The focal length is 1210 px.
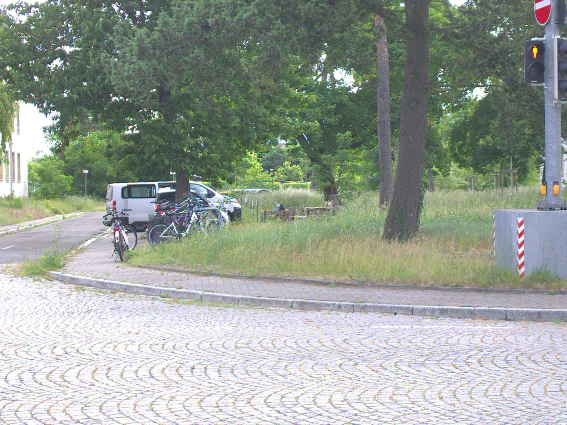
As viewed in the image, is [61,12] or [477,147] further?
[477,147]

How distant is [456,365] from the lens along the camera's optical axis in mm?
10042

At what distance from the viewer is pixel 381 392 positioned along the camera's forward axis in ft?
29.0

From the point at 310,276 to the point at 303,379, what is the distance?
9.07m

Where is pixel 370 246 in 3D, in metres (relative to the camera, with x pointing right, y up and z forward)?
(1.61, -0.62, 22.50)

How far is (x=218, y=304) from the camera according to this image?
16.7m

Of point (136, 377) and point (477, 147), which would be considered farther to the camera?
point (477, 147)

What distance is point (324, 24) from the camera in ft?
67.4

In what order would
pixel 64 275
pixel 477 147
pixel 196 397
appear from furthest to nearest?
pixel 477 147 → pixel 64 275 → pixel 196 397

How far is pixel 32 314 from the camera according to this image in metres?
15.1

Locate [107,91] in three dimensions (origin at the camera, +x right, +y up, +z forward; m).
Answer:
(-5.13, 3.49, 35.19)

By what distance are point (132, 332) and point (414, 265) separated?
7.06m

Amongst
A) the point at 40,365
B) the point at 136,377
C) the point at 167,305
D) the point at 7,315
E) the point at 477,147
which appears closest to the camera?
the point at 136,377

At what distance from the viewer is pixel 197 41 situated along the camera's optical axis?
68.6ft

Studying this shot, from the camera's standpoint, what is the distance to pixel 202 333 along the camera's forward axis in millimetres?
12746

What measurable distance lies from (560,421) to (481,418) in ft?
1.66

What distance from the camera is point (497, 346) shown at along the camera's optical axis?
11.4 meters

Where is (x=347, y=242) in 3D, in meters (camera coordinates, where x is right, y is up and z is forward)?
(1.18, -0.55, 22.39)

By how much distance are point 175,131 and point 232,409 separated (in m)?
28.4

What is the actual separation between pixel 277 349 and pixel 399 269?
7502 millimetres

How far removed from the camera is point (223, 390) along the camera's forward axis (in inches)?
353

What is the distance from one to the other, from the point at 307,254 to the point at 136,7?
1358 centimetres

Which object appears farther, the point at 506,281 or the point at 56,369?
the point at 506,281
